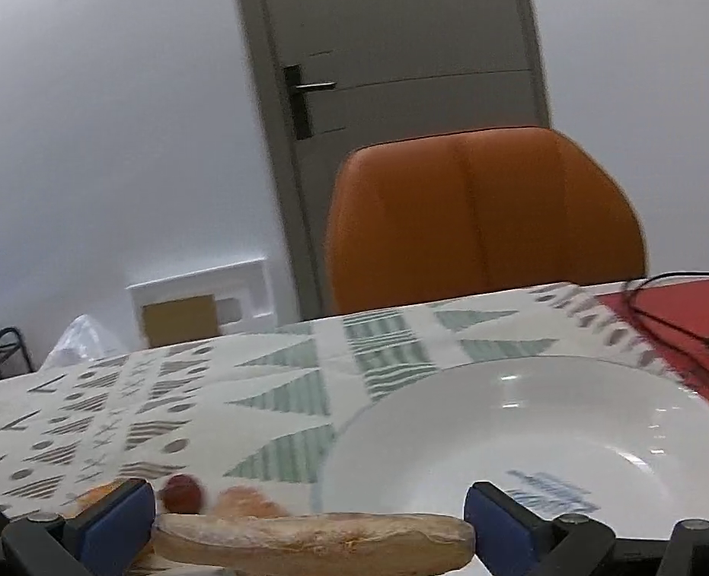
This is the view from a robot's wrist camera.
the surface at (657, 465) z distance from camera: 0.25 meters
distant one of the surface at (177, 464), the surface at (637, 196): the surface at (637, 196)
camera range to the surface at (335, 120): 1.68 meters
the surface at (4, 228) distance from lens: 1.68 meters
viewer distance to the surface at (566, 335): 0.44 meters
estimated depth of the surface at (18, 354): 1.77 meters
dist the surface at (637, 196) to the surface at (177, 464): 1.30 meters
